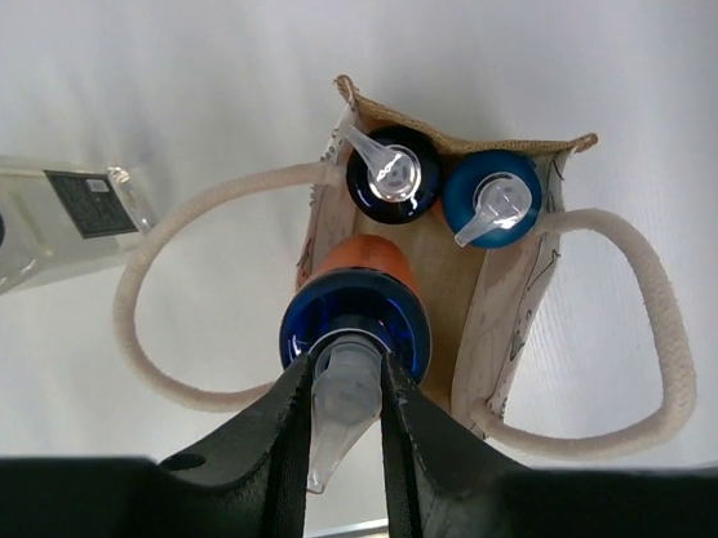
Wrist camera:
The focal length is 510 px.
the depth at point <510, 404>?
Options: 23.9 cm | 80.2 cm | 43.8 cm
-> 43.8 cm
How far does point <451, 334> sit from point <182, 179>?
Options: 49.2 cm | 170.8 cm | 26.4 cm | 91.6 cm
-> 26.4 cm
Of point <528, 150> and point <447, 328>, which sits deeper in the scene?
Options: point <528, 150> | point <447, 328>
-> point <447, 328>
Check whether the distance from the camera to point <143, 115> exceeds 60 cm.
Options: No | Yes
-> No
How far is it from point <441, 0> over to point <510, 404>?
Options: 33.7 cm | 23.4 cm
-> 33.7 cm
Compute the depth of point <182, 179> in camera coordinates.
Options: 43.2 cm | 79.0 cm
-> 43.2 cm
